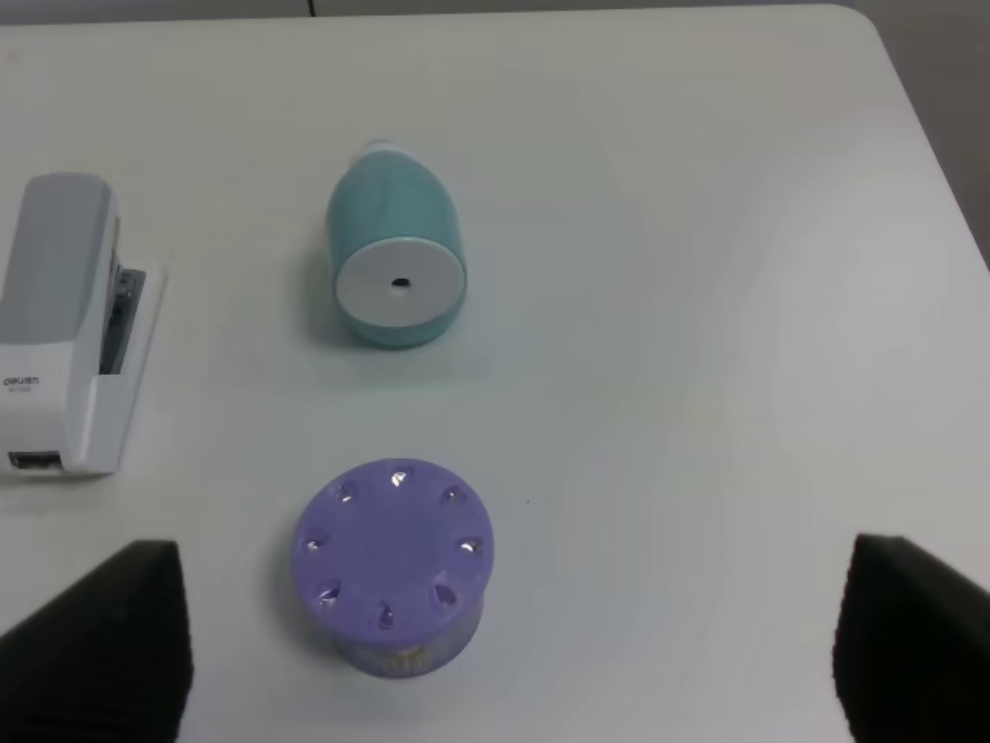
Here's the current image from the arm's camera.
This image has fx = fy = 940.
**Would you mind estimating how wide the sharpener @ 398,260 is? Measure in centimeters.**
5.9 centimeters.

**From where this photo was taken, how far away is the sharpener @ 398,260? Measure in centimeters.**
41.5 centimeters.

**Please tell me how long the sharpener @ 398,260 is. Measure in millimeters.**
100 millimeters.

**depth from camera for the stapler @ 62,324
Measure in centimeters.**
40.9 centimeters.

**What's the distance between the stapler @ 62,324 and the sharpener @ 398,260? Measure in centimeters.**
14.6 centimeters.

